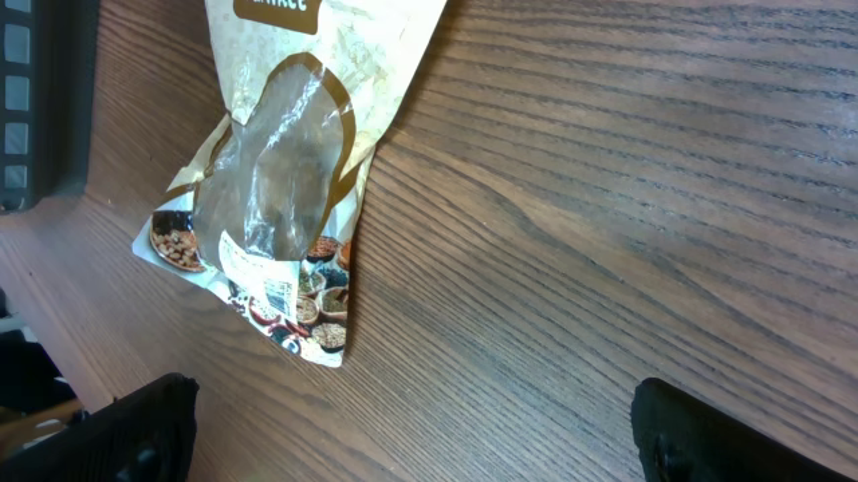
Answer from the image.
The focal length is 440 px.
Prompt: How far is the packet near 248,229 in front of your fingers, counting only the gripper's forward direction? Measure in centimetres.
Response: Around 11.1 centimetres to go.

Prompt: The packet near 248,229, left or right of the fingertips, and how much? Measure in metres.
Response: Close to 0.082 metres left.

